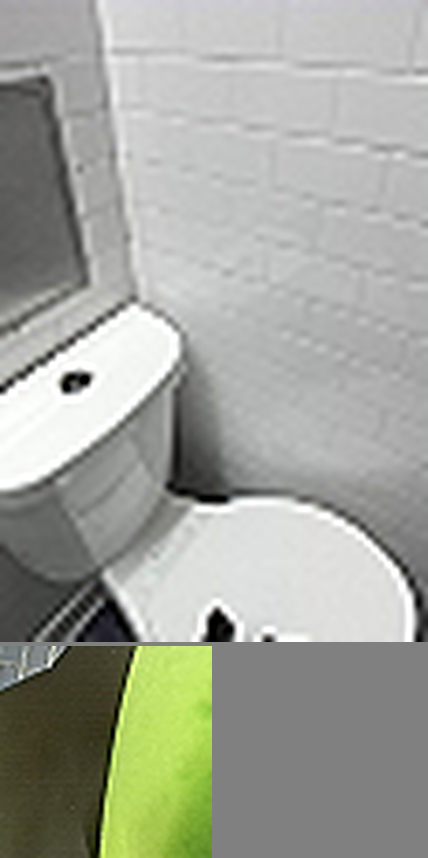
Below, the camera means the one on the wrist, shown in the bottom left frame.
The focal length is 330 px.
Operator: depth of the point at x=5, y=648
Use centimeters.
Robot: 58 centimeters
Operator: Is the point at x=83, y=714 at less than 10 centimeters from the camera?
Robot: no
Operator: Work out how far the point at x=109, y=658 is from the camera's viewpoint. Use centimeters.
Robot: 21 centimeters
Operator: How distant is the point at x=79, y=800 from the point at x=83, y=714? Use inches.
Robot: 2 inches
